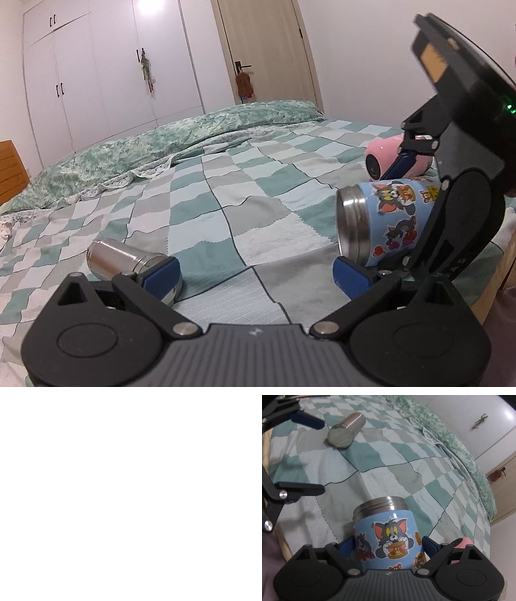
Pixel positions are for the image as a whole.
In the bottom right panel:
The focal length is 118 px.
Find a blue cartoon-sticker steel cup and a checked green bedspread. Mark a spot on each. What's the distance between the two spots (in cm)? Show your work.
Blue cartoon-sticker steel cup: at (389, 536), depth ≈ 10.1 cm
Checked green bedspread: at (405, 470), depth ≈ 32.4 cm
Difference across the image ≈ 14.0 cm
Depth difference = 32.4 − 10.1 = 22.3 cm
Distance = √(difference across the image² + depth difference²) = √(14.0² + 22.3²) = 26.3 cm
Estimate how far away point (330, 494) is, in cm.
16.9
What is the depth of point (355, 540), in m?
0.117
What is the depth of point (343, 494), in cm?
18.5
